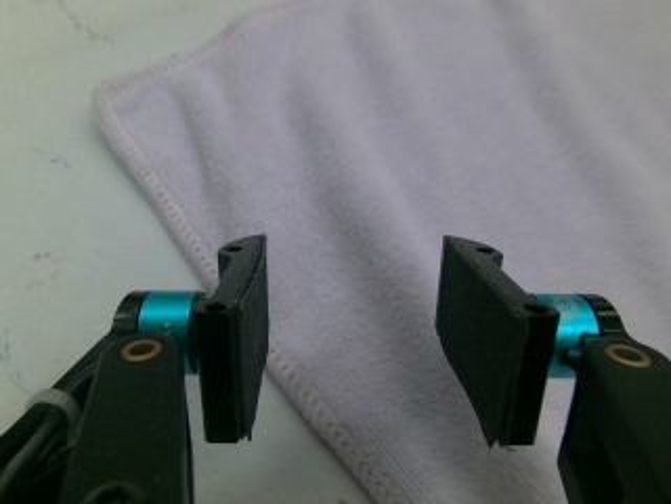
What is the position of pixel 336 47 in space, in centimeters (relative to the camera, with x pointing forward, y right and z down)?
(17.2, 0.0, -7.7)

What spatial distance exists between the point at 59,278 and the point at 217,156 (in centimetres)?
5.8

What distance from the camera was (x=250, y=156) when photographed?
140 millimetres

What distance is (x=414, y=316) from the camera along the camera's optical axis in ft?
0.354

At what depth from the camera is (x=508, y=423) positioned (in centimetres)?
7.4

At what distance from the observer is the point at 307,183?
0.436 ft

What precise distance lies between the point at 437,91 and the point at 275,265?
0.319ft

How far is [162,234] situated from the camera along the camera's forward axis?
0.136 m

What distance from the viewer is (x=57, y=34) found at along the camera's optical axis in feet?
0.573

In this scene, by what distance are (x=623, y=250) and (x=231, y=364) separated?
0.383ft

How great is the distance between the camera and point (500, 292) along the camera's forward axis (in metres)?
0.082

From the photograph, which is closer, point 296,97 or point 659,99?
point 296,97

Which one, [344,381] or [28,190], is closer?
[344,381]

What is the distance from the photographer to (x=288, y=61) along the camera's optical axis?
0.547ft

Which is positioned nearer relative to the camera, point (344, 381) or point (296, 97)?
point (344, 381)

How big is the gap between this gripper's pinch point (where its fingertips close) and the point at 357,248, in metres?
0.010

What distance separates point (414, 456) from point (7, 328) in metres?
0.110

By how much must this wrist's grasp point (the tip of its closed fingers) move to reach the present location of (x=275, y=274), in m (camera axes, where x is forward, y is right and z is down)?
(0.002, -0.019, -0.002)

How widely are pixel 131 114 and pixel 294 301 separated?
0.096 meters

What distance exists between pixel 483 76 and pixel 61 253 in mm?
160

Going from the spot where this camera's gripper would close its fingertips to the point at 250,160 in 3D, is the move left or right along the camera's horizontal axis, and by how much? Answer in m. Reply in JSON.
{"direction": "left", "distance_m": 0.030}

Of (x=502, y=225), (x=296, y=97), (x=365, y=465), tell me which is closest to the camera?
(x=365, y=465)

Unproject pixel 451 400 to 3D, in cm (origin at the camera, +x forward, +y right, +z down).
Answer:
(9.8, 2.4, 3.1)

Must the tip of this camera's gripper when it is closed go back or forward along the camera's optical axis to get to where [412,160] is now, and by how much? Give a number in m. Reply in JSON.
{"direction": "forward", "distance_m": 0.035}

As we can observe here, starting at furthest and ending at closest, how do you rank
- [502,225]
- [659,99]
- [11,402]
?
[659,99] → [502,225] → [11,402]

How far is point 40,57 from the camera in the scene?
0.550 ft

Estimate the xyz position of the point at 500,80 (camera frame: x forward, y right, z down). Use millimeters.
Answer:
(176, 62, -65)
